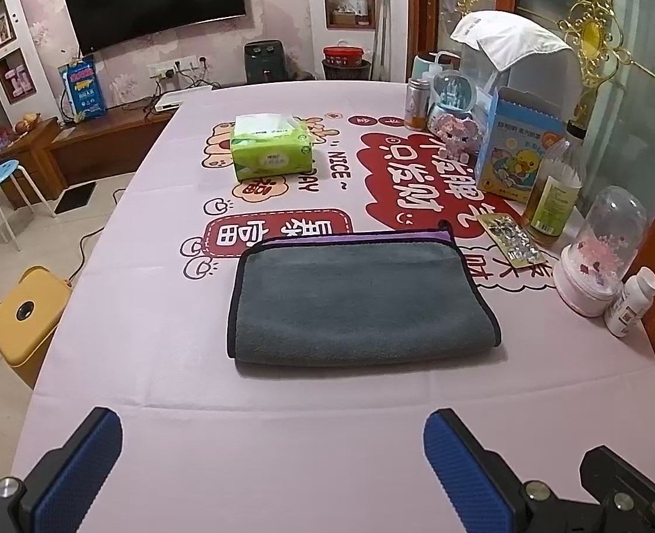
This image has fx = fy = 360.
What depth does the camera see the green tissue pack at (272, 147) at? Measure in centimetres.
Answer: Around 57.3cm
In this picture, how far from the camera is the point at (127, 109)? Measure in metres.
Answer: Around 1.999m
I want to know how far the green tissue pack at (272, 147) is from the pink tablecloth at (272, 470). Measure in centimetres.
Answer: Around 47.9cm
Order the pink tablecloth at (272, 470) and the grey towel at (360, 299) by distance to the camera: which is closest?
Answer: The pink tablecloth
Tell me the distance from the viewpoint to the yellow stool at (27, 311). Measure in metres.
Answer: Around 0.767m
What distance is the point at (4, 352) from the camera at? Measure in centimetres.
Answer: Around 67.0cm
